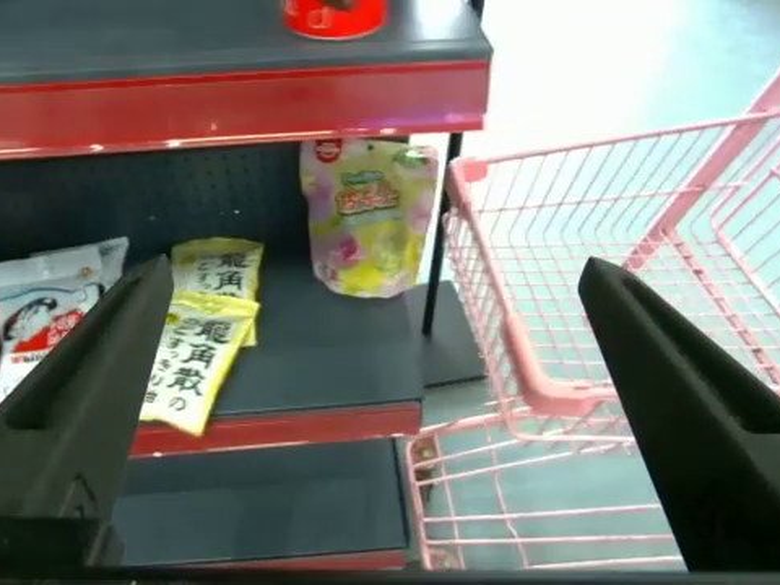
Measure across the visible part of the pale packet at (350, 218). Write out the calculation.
True span ≈ 15.8 cm
Edge pixels: (307, 218), (431, 218)
Span in pixels = 431 − 307 = 124 px
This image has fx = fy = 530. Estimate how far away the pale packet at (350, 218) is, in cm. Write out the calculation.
Distance = focal length × true span / span in pixels = 530 × 15.8 / 124 = 67.5 cm
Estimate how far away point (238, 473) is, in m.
0.977
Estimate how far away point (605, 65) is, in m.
2.284
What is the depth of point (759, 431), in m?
0.081
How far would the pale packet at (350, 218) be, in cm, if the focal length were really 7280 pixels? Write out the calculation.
Distance = focal length × true span / span in pixels = 7280 × 15.8 / 124 = 927.6 cm
